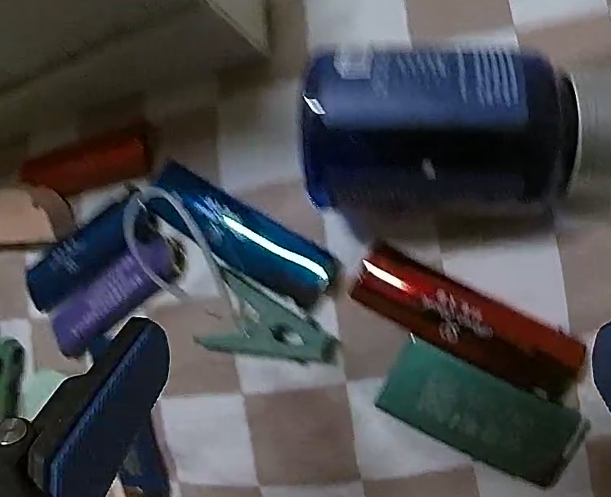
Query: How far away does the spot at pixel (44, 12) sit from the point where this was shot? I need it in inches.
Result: 5 inches.
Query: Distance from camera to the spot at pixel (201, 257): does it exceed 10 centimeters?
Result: Yes.
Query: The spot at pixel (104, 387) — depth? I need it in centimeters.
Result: 9 centimeters.
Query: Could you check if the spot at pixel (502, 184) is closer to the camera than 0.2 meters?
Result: Yes.
